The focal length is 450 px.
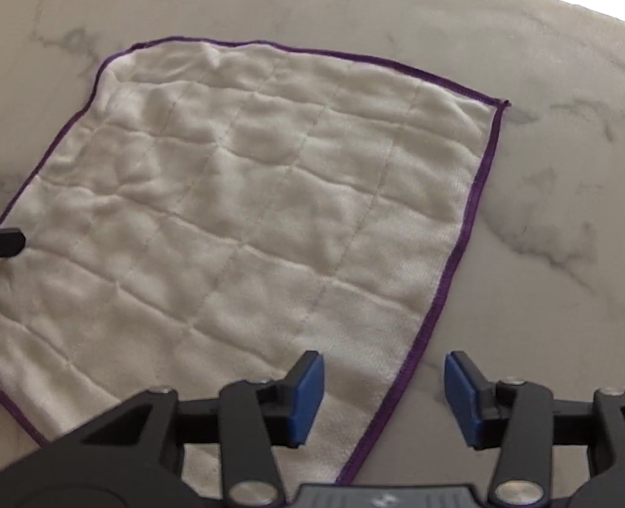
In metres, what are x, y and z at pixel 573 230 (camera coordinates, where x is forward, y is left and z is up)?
(0.198, -0.129, 0.012)

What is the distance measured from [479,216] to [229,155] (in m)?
0.141

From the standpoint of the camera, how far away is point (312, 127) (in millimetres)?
253

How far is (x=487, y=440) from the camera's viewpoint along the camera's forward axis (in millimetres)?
87

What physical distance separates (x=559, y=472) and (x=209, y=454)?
0.144m

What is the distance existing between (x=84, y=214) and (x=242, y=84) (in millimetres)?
130

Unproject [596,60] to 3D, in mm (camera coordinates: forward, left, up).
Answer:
(251, -193, 138)

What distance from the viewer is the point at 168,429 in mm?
76

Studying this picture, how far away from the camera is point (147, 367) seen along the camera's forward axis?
0.653ft

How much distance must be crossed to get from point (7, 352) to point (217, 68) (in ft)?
0.751

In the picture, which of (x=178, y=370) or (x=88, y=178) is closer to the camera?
(x=178, y=370)

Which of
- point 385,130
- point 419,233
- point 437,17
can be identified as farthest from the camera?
point 437,17

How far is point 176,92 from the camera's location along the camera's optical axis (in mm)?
289

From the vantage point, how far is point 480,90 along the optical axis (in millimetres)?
249

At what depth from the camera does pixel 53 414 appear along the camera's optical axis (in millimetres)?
196

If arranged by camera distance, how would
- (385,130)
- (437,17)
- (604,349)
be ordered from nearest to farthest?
(604,349), (385,130), (437,17)

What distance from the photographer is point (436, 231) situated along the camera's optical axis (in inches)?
8.29

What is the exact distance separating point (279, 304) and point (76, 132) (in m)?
0.212

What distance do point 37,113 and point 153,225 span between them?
19.3 centimetres

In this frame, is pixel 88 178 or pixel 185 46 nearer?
pixel 88 178

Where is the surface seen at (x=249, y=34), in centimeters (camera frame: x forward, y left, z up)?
(30.9, 5.2, 16.2)

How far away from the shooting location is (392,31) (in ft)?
0.938

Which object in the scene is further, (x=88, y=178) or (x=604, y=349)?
(x=88, y=178)
